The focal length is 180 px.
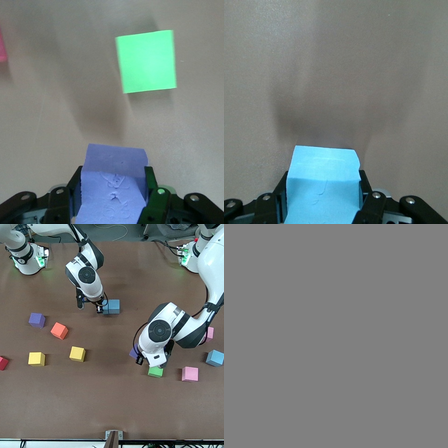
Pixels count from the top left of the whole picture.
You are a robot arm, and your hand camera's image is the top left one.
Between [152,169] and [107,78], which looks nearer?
[152,169]

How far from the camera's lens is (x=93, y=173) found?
5.41 inches

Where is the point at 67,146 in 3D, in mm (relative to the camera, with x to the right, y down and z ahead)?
(-71, 56, 295)

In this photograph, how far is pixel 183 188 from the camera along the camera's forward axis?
0.283 m

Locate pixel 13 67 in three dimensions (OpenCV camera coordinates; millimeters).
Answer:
(-146, -65, 280)

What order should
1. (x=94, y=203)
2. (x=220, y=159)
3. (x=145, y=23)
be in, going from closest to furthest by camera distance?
(x=94, y=203) < (x=145, y=23) < (x=220, y=159)

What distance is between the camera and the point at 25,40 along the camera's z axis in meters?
0.268

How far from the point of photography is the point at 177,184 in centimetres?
28.3

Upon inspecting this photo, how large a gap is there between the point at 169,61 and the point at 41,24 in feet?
0.614

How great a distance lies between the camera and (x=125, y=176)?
13.8cm

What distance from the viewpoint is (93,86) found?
10.61 inches

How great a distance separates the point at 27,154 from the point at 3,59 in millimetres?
152

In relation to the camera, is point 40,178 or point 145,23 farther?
point 40,178

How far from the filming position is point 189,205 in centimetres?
9.7

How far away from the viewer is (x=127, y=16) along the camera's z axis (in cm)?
24.3

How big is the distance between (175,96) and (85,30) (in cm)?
15.8

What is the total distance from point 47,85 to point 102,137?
0.113 m
